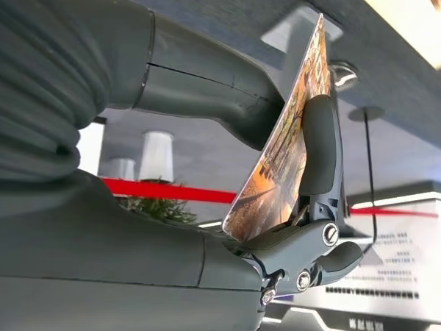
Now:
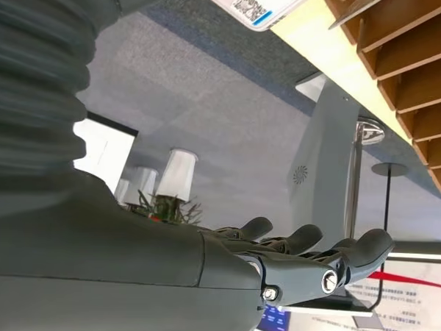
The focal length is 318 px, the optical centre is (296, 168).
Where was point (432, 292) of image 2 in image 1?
[421, 230]
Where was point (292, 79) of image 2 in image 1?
[256, 30]
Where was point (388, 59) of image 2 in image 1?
out of view
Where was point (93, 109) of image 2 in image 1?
hidden
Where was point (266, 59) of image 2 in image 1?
[227, 12]
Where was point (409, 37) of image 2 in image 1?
out of view
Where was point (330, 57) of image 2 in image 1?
out of view
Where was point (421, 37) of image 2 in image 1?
out of view
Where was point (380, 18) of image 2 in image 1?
out of view
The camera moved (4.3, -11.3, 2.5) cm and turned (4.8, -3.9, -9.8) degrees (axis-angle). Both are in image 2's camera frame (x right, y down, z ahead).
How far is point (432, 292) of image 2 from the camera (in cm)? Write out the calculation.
Match in image 1: (421, 230)
Lens distortion: small
With the camera's turn undone = (421, 230) rotated by (-4.8, 3.9, 9.8) degrees = (434, 284)
Shift in y = 284 - 292 = -8 px, too small to triangulate
Depth ≈ 401.5 cm
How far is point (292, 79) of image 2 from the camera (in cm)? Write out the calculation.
Match in image 1: (256, 30)
Lens distortion: small
With the camera's turn undone = (256, 30) rotated by (-4.8, 3.9, 9.8) degrees = (300, 58)
Shift in y = 58 - 79 = -21 px
Pixels from centre = 58 - 168 = -110 px
Depth = (focal length * move down - pixels from centre * move ahead) / shift = (318 * (-11.3) - (-110) * 2.5) / (-21) = (-3593.4 - (-275)) / (-21) = -3318.4 / (-21) = 158.0 cm
